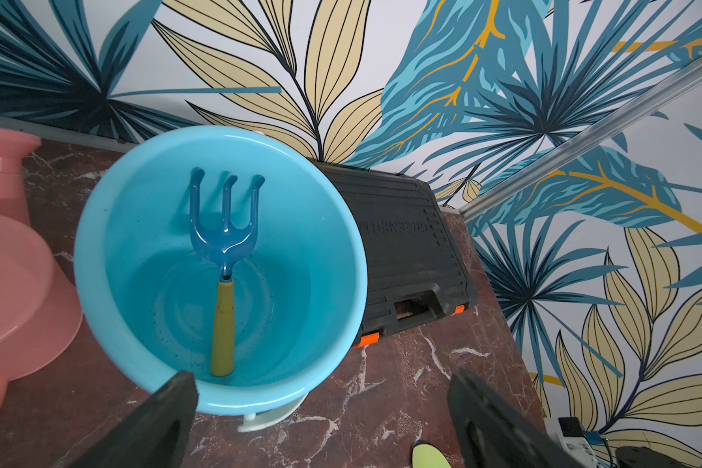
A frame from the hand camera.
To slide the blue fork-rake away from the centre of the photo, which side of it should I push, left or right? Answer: right
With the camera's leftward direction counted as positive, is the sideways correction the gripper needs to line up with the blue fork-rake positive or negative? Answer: positive
